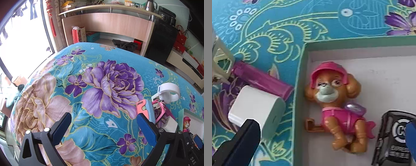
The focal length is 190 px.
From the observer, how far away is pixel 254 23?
250 mm

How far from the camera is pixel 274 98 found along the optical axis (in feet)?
0.559

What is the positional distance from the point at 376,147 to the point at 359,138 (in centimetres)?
2.0

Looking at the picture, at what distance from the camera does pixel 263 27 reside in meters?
0.244

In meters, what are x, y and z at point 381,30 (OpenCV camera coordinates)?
(0.083, -0.065, 0.217)

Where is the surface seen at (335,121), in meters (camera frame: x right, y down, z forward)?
(0.017, 0.031, 0.145)

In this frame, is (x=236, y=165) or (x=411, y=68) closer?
(x=236, y=165)

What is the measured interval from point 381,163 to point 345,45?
0.117 metres

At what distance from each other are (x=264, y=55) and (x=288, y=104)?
0.074 m

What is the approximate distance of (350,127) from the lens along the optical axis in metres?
0.146

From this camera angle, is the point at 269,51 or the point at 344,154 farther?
the point at 269,51

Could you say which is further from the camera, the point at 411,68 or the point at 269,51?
the point at 269,51

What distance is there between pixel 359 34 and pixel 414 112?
0.113 m

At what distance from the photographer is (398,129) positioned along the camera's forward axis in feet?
0.429

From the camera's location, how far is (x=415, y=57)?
0.190m

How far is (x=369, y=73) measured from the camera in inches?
7.49

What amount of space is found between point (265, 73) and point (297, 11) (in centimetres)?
10.3

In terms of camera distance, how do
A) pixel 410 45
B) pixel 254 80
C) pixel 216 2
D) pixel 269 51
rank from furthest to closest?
pixel 216 2
pixel 269 51
pixel 254 80
pixel 410 45

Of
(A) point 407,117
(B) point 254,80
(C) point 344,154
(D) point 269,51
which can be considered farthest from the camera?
(D) point 269,51

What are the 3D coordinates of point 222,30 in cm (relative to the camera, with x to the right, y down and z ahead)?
(-14.0, -7.6, 25.5)

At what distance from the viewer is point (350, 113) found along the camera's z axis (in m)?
0.149

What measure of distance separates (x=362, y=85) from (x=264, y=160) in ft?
0.398

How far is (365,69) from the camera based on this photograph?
0.633 ft
